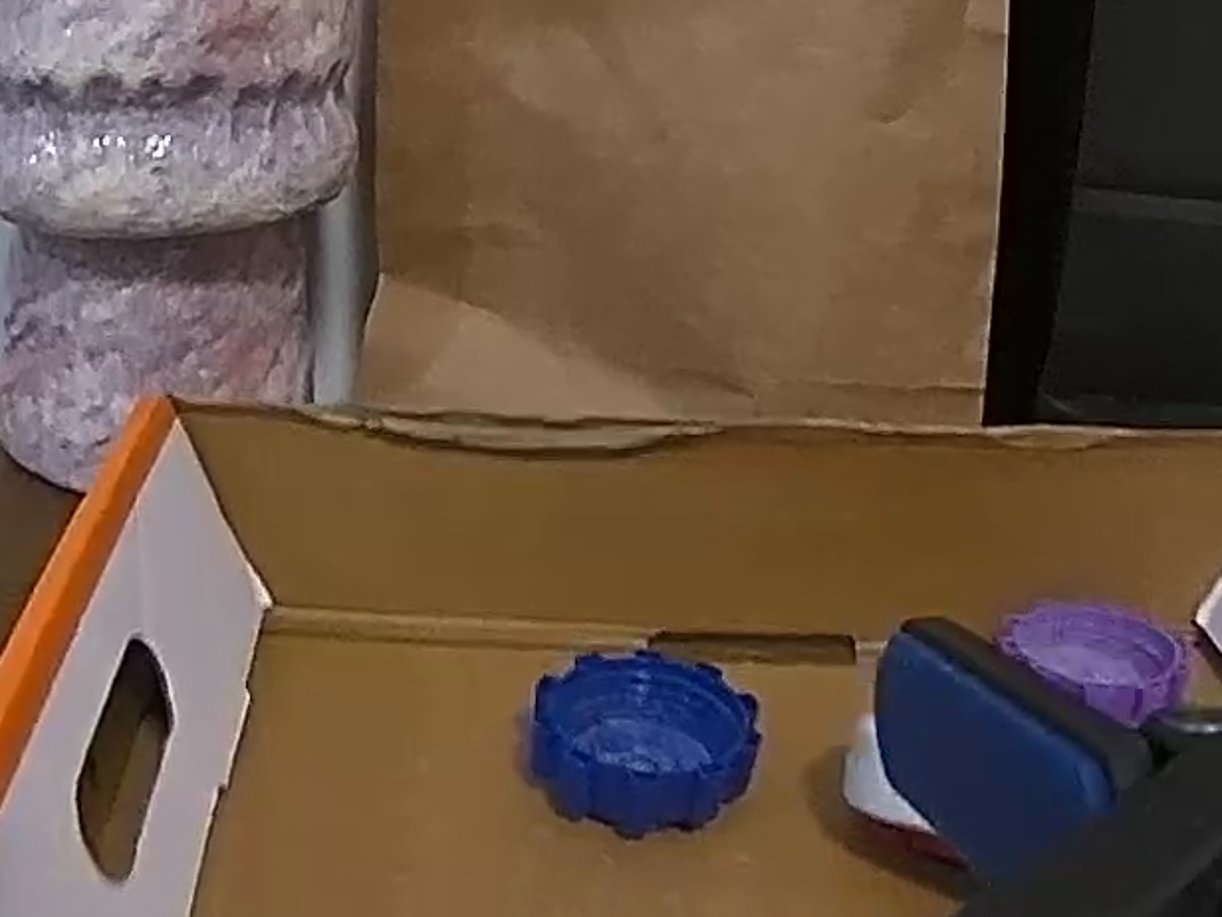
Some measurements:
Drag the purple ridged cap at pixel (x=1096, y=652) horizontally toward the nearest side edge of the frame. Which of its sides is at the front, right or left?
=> Right
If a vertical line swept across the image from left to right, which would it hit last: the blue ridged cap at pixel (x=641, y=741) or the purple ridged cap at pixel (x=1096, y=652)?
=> The purple ridged cap
